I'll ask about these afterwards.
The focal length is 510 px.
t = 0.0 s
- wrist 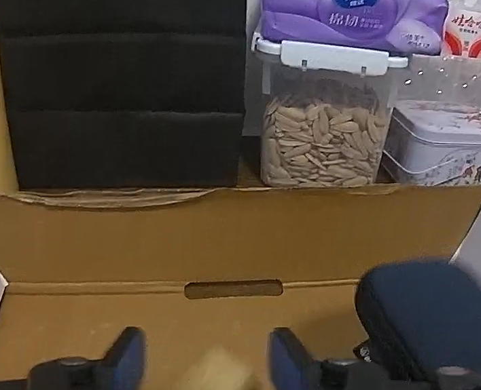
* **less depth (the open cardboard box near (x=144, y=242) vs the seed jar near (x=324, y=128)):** the open cardboard box
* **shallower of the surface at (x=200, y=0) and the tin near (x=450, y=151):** the surface at (x=200, y=0)
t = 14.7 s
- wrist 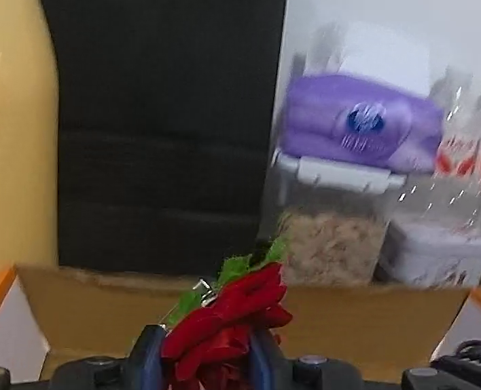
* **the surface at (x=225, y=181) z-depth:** 438 millimetres
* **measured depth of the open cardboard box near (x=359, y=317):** 335 millimetres
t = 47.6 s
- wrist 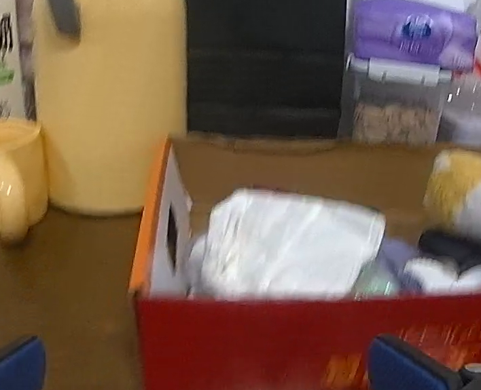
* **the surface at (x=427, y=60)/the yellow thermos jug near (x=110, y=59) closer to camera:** the yellow thermos jug near (x=110, y=59)
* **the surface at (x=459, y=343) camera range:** 228 millimetres
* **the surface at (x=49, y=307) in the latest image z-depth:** 303 millimetres
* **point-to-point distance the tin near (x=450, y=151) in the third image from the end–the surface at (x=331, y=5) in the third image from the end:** 163 millimetres
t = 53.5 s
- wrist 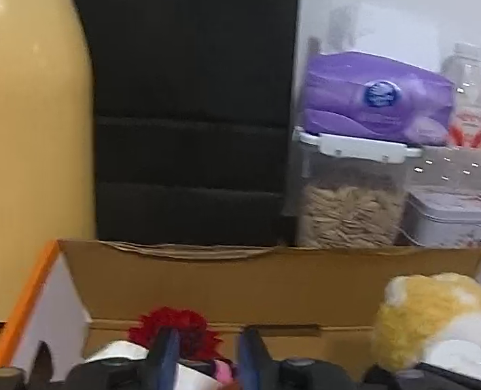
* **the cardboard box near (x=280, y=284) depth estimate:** 349 millimetres
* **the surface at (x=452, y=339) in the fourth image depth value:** 228 millimetres
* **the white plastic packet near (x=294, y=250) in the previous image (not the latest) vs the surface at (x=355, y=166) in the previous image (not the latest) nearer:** the white plastic packet near (x=294, y=250) in the previous image (not the latest)
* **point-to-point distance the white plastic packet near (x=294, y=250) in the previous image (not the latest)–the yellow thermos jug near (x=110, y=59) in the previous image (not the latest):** 226 millimetres
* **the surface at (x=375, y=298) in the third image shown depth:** 209 millimetres
